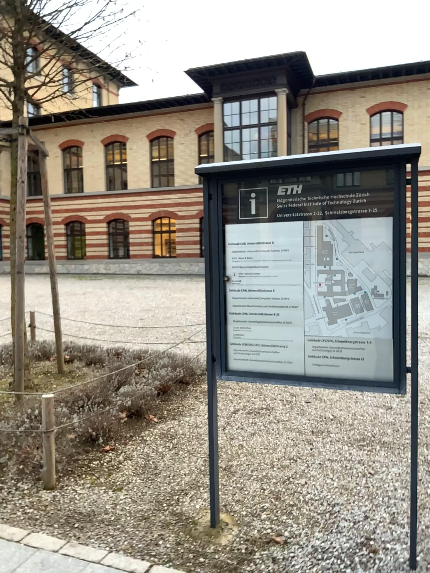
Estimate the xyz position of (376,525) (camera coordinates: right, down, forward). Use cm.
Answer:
(90, 136, 264)

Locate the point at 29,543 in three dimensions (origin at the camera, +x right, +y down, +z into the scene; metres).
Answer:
(-0.94, 1.34, 2.43)

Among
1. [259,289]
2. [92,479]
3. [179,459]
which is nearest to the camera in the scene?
[259,289]

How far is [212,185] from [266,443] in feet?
6.87

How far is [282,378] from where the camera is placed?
8.07 ft

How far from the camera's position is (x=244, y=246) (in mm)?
2533

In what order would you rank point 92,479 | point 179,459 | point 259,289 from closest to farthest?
point 259,289 < point 92,479 < point 179,459

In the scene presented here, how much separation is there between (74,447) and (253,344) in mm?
1811

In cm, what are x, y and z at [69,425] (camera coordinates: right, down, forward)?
(-108, 108, 357)

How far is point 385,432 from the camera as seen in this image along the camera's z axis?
3.89 m

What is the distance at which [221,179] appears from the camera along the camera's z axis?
8.28ft

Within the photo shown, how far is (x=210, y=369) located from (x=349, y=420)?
2.08 m

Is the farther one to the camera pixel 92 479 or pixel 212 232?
pixel 92 479

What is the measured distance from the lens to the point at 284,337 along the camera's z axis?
250 cm

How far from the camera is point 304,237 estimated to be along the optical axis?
243 cm

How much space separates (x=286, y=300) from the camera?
249 centimetres

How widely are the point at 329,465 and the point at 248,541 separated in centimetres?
101

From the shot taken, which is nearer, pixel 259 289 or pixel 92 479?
pixel 259 289

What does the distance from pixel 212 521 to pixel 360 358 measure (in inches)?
48.1

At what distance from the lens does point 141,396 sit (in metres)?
4.39

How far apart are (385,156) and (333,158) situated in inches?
9.0

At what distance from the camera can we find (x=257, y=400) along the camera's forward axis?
14.9 feet
